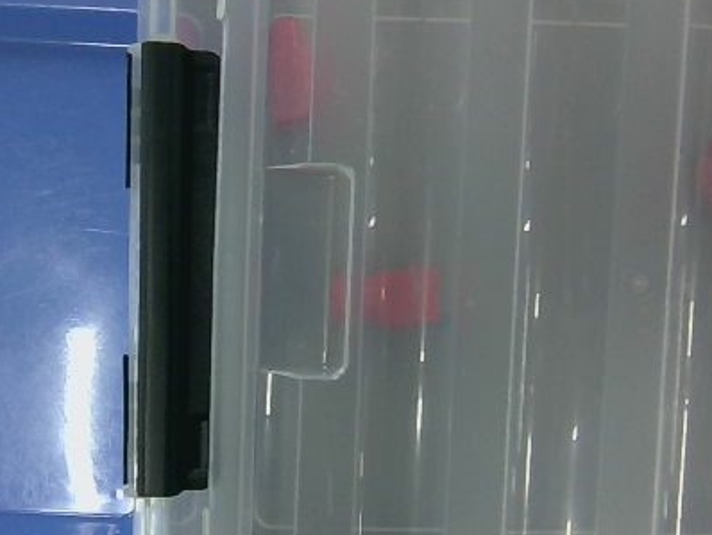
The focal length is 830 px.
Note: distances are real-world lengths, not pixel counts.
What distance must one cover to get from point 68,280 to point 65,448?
10.1cm

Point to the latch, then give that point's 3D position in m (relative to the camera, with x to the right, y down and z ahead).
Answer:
(169, 265), at (-0.072, -0.001, 0.316)

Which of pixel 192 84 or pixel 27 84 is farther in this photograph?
pixel 27 84

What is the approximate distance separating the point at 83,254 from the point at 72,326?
0.043 m

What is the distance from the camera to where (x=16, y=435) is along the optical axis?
0.478 metres

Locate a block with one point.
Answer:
[396, 297]

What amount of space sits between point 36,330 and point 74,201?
0.080m

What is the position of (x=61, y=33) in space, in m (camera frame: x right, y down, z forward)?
(-0.170, -0.136, 0.475)

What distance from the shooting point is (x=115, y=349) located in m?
0.481

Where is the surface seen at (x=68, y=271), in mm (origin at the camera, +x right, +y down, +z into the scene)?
(-170, 2, 481)

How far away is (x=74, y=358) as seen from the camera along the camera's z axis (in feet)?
1.578

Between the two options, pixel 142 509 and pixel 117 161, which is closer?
pixel 142 509

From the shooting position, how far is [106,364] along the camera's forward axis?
0.483 m

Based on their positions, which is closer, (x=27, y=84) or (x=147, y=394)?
(x=147, y=394)

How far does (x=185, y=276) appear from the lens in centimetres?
32.0

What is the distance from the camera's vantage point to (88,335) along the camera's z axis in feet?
1.580

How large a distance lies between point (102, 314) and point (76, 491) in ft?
0.358

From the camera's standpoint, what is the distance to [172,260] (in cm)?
31.6

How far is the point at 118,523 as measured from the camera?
48.2 cm
